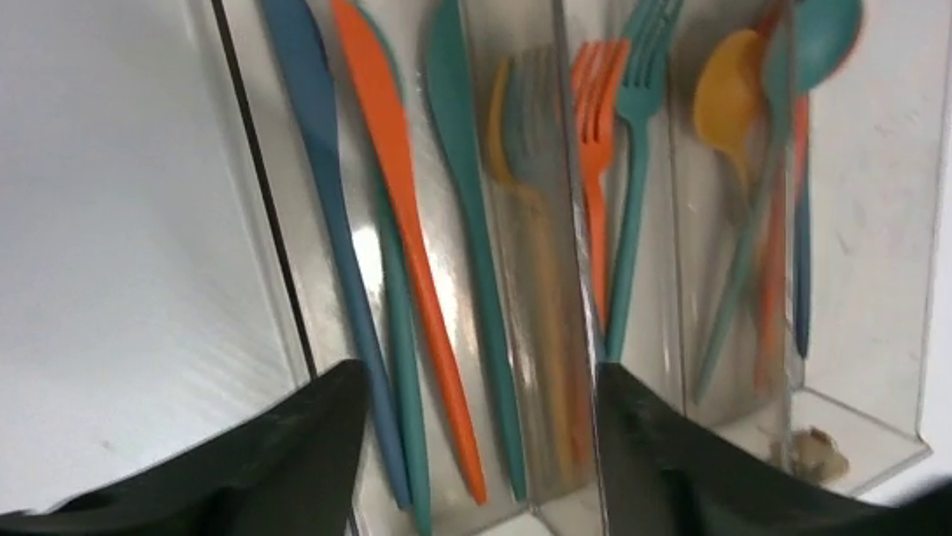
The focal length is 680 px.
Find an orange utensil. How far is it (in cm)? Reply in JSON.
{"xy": [373, 79], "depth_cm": 20.4}
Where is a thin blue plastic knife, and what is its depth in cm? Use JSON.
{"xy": [293, 28], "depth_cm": 19.4}
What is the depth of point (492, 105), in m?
0.222
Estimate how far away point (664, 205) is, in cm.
27.0
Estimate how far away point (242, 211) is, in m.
0.204
